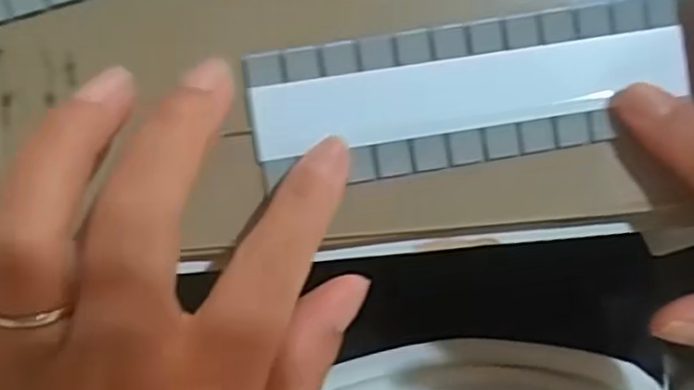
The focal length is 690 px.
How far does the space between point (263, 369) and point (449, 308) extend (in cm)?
28.1

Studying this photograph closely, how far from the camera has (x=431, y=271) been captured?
0.437 metres

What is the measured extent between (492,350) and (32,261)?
244mm

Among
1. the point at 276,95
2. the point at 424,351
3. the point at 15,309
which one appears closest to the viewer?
the point at 15,309

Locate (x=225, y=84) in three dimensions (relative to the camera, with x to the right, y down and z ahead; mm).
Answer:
(-31, -28, 181)

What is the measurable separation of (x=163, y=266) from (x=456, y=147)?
9.0 cm

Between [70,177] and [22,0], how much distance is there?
67mm

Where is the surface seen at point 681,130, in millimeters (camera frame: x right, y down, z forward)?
(94, -18, 191)

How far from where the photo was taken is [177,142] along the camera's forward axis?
16.5 cm

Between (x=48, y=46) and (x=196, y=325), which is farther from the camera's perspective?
(x=48, y=46)

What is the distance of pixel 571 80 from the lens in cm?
20.1

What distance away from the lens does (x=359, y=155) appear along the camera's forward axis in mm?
200

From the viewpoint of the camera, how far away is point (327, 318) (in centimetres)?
18.7

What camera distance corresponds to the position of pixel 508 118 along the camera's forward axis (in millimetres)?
201

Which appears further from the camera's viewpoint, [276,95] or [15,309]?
[276,95]

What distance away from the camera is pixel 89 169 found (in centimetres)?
16.2

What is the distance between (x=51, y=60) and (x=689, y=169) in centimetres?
18.1

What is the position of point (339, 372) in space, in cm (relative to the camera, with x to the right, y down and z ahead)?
(-0.4, 8.6, 33.3)

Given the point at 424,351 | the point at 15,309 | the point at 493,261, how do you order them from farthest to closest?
the point at 493,261
the point at 424,351
the point at 15,309

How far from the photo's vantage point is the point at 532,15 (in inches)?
7.89

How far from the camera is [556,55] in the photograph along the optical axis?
201mm

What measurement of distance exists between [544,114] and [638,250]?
22.6cm

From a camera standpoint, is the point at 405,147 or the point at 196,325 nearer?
the point at 196,325
